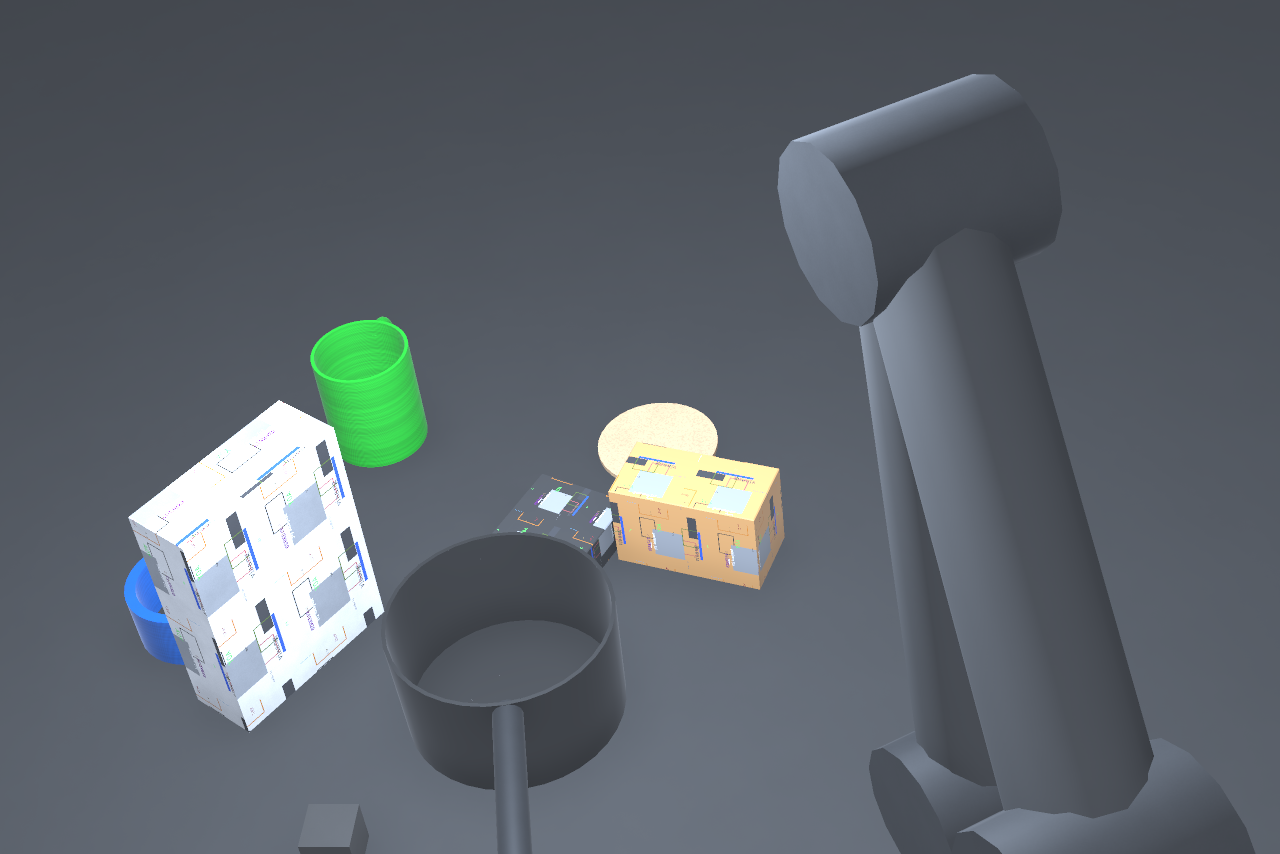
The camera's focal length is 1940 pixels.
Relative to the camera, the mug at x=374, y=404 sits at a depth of 1.63 meters.
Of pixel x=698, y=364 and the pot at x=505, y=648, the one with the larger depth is pixel x=698, y=364.
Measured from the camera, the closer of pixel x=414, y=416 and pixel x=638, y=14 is pixel x=414, y=416.
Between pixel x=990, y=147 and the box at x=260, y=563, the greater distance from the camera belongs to the box at x=260, y=563.
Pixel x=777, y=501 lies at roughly 1.52 meters from the camera.
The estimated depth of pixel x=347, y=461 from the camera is 1.68 meters.
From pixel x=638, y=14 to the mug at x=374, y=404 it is 0.77 meters.
